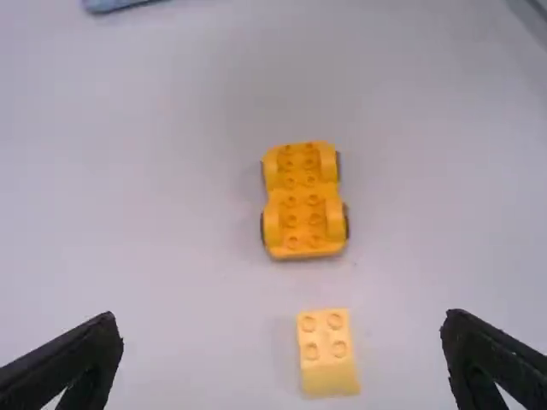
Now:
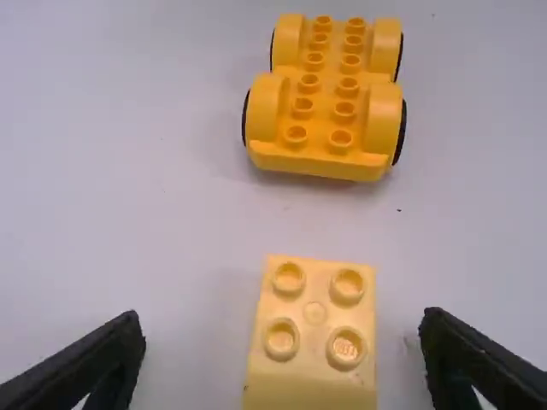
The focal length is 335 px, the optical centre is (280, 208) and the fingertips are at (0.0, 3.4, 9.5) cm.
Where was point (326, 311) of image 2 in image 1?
[327, 334]
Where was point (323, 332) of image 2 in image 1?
[328, 344]
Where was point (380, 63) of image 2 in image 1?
[328, 176]
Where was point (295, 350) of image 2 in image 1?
[318, 354]
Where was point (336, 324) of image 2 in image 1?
[333, 339]
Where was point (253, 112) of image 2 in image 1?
[268, 230]
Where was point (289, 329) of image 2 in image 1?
[313, 346]
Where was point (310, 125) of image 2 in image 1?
[298, 232]
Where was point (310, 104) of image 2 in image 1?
[295, 218]
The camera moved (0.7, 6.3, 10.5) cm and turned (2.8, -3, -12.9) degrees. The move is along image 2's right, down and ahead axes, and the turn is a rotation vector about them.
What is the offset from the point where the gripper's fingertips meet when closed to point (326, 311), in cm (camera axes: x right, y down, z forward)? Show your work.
Same point in image 1: (327, 334)
Lens distortion: small
With the camera's turn undone = (327, 334) rotated by (-2.8, 3, 12.9) degrees = (314, 363)
Disparity in y = 363 - 311 = 52 px
Pixels from centre = 363 - 208 = 155 px
Depth = (focal length × move down - pixels from centre × move ahead) / disparity = (335 × 6.3 - 155 × 10.5) / 52 = (2110.5 - 1627.5) / 52 = 483 / 52 = 9.3 cm
Right of the camera = (x - centre x) × depth / focal length = (326 - 280) × 9.3 / 335 = 1.3 cm
Down from the camera = (y - centre y) × depth / focal length = (311 - 208) × 9.3 / 335 = 2.9 cm
Offset = (right, down, depth) - fingertips = (1.3, 2.9, 9.3) - (0.0, 3.4, 9.5) = (1.3, -0.5, -0.2) cm
Would closing now pinch that exact spot? yes
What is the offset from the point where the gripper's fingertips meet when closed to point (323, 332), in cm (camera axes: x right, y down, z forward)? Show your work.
Same point in image 1: (328, 344)
Lens distortion: small
With the camera's turn undone = (328, 344) rotated by (-2.8, 3, 12.9) degrees = (313, 374)
Disparity in y = 374 - 332 = 42 px
Pixels from centre = 374 - 208 = 166 px
Depth = (focal length × move down - pixels from centre × move ahead) / disparity = (335 × 6.3 - 166 × 10.5) / 42 = (2110.5 - 1743) / 42 = 367.5 / 42 = 8.8 cm
Right of the camera = (x - centre x) × depth / focal length = (323 - 280) × 8.8 / 335 = 1.1 cm
Down from the camera = (y - centre y) × depth / focal length = (332 - 208) × 8.8 / 335 = 3.3 cm
Offset = (right, down, depth) - fingertips = (1.1, 3.3, 8.8) - (0.0, 3.4, 9.5) = (1.1, -0.1, -0.7) cm
Would closing now pinch that exact spot? yes
